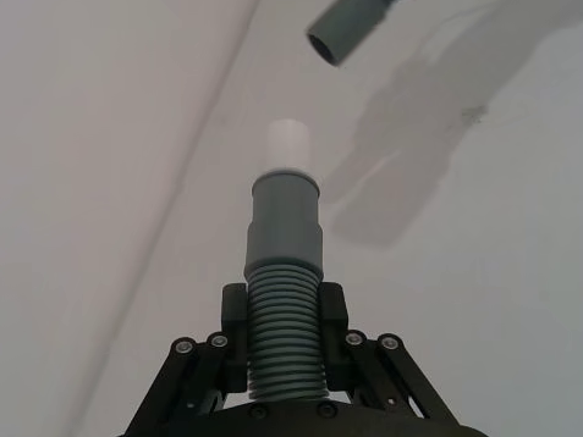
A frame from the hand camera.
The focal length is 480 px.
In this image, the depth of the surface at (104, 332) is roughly 37.2 centimetres.
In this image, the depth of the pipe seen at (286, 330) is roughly 14.6 centimetres.
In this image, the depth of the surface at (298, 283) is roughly 15.5 centimetres.
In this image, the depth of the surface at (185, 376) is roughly 13.1 centimetres.
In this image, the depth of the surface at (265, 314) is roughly 14.9 centimetres.
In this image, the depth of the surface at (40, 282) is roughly 35.1 centimetres.
